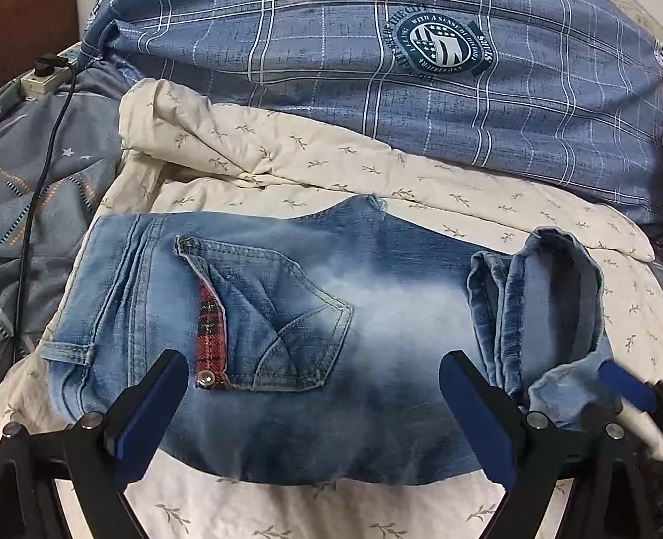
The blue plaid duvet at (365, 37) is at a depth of 32.6 cm.
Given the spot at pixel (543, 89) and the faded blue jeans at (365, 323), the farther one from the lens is the spot at pixel (543, 89).
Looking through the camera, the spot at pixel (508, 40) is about 32.5 cm away.
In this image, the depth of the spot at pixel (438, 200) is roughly 35.1 cm.
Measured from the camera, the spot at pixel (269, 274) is 22.1 cm away.
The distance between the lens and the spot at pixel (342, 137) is 39.4 cm.
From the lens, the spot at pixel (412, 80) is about 35.8 cm away.
